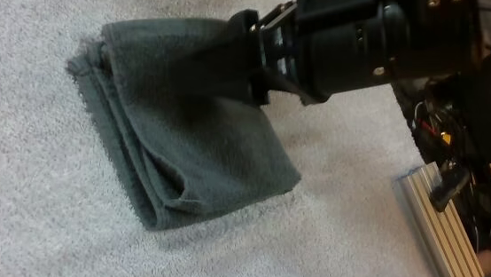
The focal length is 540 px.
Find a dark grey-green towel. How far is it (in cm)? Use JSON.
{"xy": [195, 159], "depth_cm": 38.5}
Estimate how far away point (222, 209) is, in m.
0.387
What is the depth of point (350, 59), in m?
0.310
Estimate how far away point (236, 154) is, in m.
0.405
